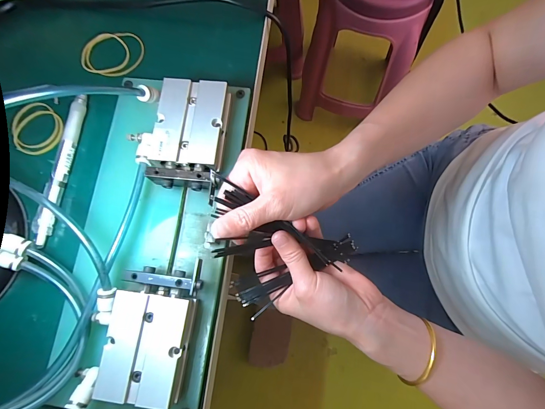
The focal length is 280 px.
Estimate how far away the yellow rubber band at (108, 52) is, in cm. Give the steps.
Opposite edges: (80, 54), (145, 54)
True size across the line of sight ≈ 6.3 cm
Size in pixels = 145 - 80 = 65 px
Distance from the camera = focal length * true size / size in pixels = 280 * 6.3 / 65 = 27.1 cm
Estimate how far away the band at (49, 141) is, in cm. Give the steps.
Opposite edges: (36, 102), (36, 156)
True size across the line of sight ≈ 5.0 cm
Size in pixels = 156 - 102 = 54 px
Distance from the camera = focal length * true size / size in pixels = 280 * 5.0 / 54 = 25.9 cm
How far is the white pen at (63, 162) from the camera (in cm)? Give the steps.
Opposite edges: (82, 95), (37, 246)
True size across the line of sight ≈ 14.0 cm
Size in pixels = sqrt((82 - 37)^2 + (246 - 95)^2) = 158 px
Distance from the camera = focal length * true size / size in pixels = 280 * 14.0 / 158 = 24.8 cm
